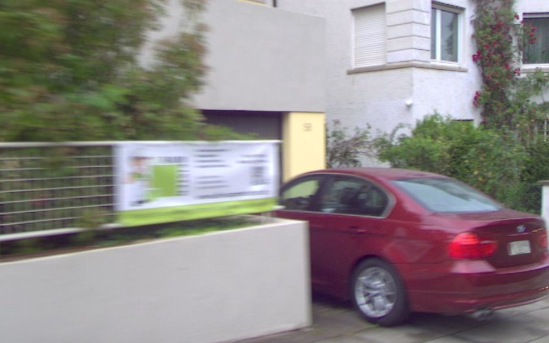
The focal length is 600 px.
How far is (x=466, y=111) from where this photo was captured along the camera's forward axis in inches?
659

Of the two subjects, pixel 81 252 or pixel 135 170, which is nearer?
pixel 81 252

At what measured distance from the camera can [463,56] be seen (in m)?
16.8

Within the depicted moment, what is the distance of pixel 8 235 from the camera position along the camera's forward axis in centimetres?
376

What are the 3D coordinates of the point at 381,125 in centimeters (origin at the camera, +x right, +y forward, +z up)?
(276, 1580, 116)

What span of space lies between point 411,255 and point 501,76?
1324 cm

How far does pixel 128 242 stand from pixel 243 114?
18.1 ft

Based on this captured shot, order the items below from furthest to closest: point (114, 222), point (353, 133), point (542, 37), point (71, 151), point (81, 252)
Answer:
point (542, 37), point (353, 133), point (71, 151), point (114, 222), point (81, 252)

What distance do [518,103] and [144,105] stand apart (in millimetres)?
14705

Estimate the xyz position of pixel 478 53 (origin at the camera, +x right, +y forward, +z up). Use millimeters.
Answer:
(5653, 16981, 3153)

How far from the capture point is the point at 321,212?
623cm

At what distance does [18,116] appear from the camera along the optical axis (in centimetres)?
388

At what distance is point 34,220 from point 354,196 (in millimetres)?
3460

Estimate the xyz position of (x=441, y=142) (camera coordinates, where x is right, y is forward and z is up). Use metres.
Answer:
(3.25, 11.84, 0.53)

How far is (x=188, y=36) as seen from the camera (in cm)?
515

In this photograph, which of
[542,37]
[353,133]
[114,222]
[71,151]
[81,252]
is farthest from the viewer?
[542,37]

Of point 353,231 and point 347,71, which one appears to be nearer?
point 353,231

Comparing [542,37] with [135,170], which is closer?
[135,170]

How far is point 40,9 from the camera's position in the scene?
376 cm

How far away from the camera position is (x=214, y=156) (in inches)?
194

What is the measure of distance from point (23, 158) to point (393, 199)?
324 cm

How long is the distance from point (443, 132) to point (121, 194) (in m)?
9.64

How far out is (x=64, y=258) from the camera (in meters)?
3.84
